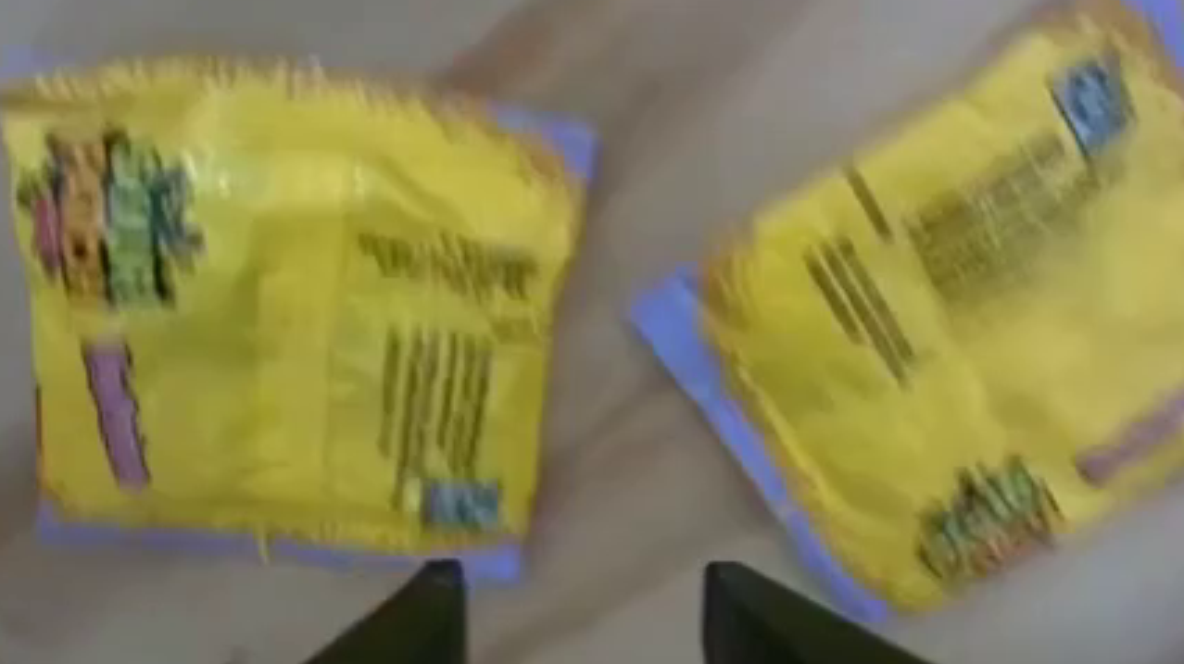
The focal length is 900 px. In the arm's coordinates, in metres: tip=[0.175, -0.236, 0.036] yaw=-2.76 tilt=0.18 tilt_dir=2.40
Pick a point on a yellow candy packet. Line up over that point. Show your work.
Yellow candy packet: pixel (296, 226)
Where the gripper would land: (550, 441)
Offset right in the image ~ -0.035 m
Offset up in the image ~ 0.036 m
Image right, in the arm's axes = (cos(yaw), sin(yaw)) = (cos(-2.76), sin(-2.76)) = (-0.928, -0.372)
Image up, in the arm's axes = (-sin(yaw), cos(yaw)) = (0.372, -0.928)
Move = offset right * image right + offset up * image up = -0.035 * (-0.928, -0.372) + 0.036 * (0.372, -0.928) = (0.046, -0.020) m
Target = tip + move = (0.175, -0.236) + (0.046, -0.020) = (0.221, -0.256) m
Distance to move = sqrt(0.046**2 + (-0.020)**2) = 0.050 m
Lined up before moving (within 0.02 m)? 0.050 >= 0.02, so no
